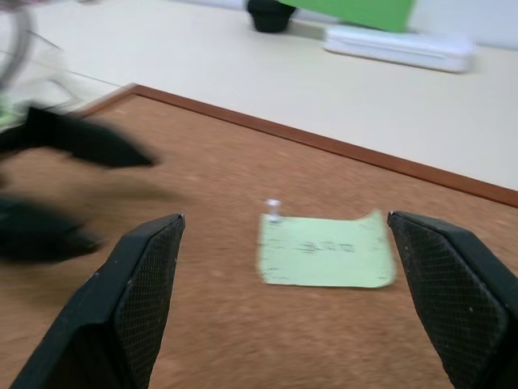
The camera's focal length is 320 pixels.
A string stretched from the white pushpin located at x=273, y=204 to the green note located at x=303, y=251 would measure 0.03 m.
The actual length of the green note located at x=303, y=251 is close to 0.07 m.
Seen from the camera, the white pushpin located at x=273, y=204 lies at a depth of 0.19 m.
